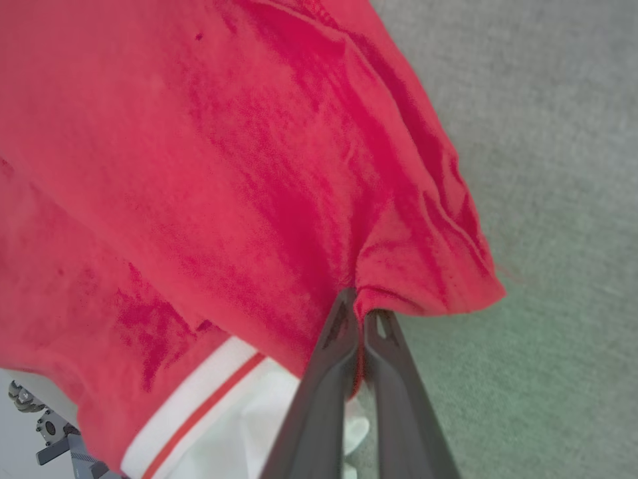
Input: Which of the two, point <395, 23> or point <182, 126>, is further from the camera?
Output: Point <182, 126>.
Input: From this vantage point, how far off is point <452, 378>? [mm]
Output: 125 millimetres.
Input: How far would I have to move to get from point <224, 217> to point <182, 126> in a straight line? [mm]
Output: 44 millimetres.
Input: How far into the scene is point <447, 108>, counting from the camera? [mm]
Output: 114 millimetres.
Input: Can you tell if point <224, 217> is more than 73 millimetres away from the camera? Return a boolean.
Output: True
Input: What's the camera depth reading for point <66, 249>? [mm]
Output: 170 millimetres.
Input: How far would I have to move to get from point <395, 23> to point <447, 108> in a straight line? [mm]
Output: 36 millimetres.
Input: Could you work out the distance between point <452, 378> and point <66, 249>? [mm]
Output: 188 millimetres.
